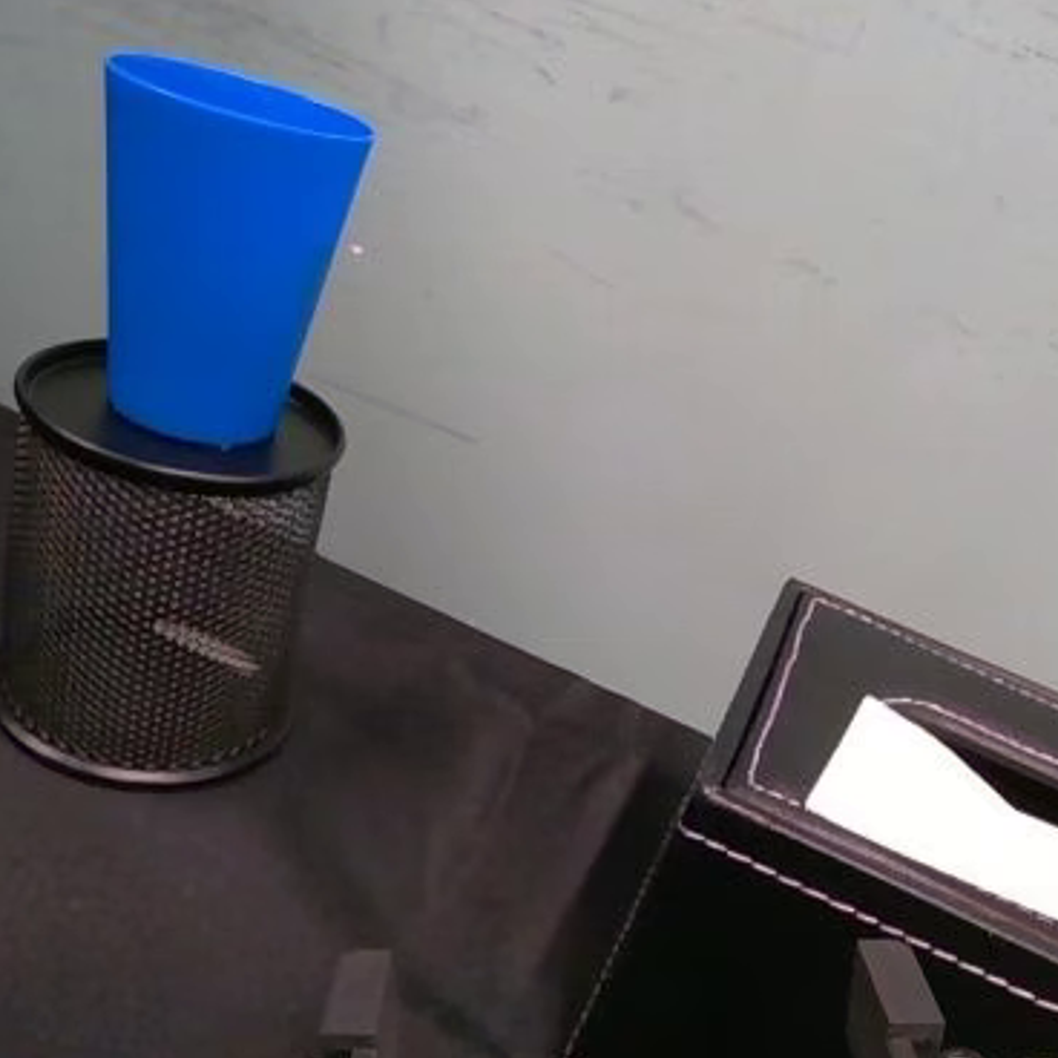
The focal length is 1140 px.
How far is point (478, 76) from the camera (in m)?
0.65
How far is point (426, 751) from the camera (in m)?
0.36
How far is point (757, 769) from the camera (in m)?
0.23
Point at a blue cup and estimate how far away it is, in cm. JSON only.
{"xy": [234, 171], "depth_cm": 24.7}
